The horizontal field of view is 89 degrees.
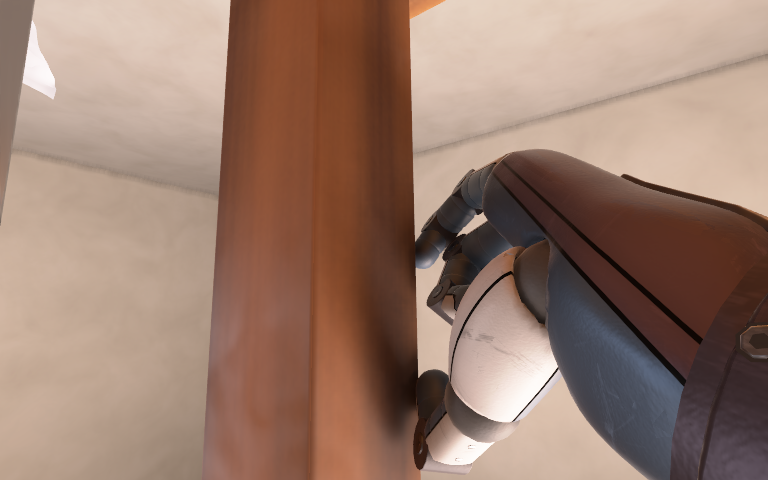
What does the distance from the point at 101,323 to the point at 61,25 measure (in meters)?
1.962

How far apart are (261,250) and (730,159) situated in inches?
80.01

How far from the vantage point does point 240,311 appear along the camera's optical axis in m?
0.119

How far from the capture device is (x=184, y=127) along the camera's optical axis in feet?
6.866

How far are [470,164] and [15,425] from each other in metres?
2.969

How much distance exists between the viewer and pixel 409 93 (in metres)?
0.151

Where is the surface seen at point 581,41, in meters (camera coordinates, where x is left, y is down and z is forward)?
(-0.725, -0.728, 1.441)

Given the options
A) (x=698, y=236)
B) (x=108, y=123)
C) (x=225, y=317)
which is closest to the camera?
(x=698, y=236)

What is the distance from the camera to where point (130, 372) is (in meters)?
2.703

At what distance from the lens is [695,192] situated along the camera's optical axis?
63.13 inches

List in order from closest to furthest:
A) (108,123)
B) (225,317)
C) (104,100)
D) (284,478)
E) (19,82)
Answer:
(284,478), (225,317), (19,82), (104,100), (108,123)

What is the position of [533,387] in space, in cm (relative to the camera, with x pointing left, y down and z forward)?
(-3.0, 3.0, 8.0)

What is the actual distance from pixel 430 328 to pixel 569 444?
33.66 inches

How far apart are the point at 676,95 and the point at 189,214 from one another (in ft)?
10.511

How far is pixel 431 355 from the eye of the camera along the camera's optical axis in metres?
2.230

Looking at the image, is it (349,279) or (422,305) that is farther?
(422,305)

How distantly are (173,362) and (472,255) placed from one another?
3.346 meters

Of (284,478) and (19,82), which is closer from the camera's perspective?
(284,478)

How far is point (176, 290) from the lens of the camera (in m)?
3.008

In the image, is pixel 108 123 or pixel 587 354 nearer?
pixel 587 354

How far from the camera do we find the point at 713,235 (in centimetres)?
5.3

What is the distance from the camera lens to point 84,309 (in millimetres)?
2533

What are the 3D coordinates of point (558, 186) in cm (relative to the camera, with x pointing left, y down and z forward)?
(-3.6, -1.1, 8.2)
